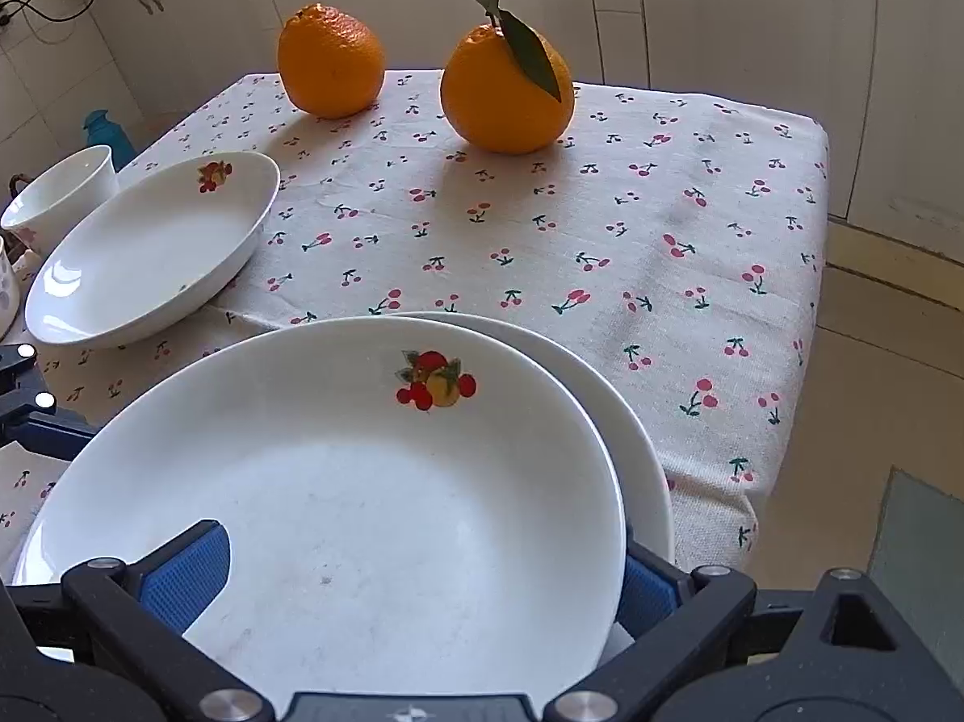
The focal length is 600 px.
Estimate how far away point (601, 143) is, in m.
0.333
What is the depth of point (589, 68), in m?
0.920
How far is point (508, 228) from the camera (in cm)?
30.1
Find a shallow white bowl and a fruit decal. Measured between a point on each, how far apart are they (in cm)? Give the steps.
Shallow white bowl: pixel (441, 551), depth: about 15.9 cm
Fruit decal: pixel (437, 380), depth: about 18.0 cm
Gap across the image: about 4.7 cm
Depth gap = 18.0 - 15.9 = 2.1 cm
Straight-line distance = sqrt(gap across the image^2 + depth gap^2) = sqrt(4.7^2 + 2.1^2) = 5.1 cm
